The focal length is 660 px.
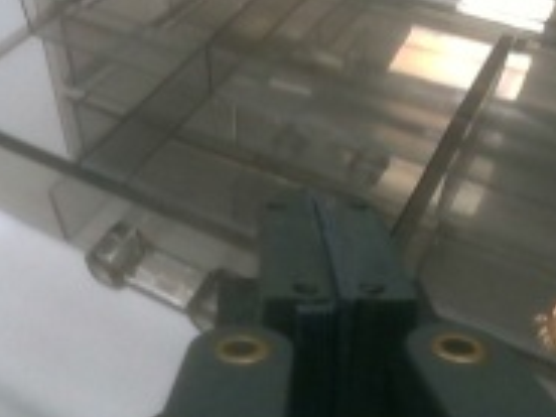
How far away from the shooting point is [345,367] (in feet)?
0.26

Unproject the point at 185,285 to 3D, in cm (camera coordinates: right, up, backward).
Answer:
(-1.7, -1.4, -12.0)

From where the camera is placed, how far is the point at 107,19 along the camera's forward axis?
0.22m

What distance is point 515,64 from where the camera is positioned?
171mm

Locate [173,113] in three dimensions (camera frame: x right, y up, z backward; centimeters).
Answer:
(-3.7, 3.4, -23.3)

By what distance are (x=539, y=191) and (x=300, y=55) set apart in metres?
0.08

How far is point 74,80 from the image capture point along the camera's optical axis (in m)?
0.25

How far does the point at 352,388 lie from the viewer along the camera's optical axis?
0.08 metres

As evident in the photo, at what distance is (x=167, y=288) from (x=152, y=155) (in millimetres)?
135

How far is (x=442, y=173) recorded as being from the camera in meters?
0.19

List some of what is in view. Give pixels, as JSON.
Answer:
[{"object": "partly open drawer", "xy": [64, 158]}]

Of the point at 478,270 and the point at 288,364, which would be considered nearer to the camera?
the point at 288,364

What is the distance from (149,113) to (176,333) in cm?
8.0

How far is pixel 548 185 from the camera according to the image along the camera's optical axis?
0.19m

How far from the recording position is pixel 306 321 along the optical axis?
0.249ft

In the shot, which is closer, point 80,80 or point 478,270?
point 478,270

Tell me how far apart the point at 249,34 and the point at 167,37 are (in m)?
0.03

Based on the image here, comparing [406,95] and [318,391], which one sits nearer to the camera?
[318,391]
